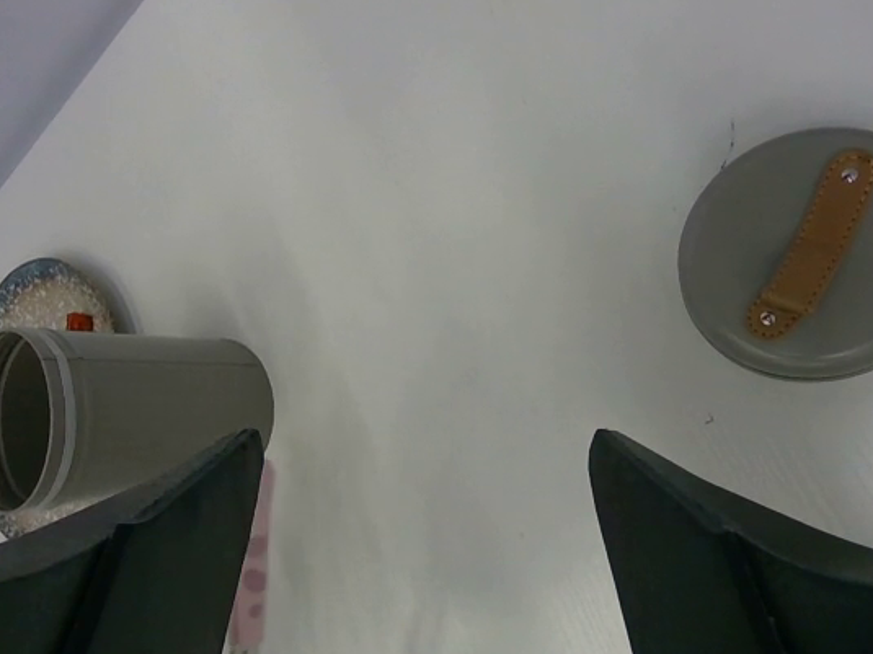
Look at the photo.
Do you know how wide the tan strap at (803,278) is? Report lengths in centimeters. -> 1.9 cm
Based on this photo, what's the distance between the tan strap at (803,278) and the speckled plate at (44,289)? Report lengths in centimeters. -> 62.3 cm
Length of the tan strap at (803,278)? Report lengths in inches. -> 3.2 in
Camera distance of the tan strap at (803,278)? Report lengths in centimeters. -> 26.0 cm
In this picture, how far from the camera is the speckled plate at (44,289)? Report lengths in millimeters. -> 602 mm
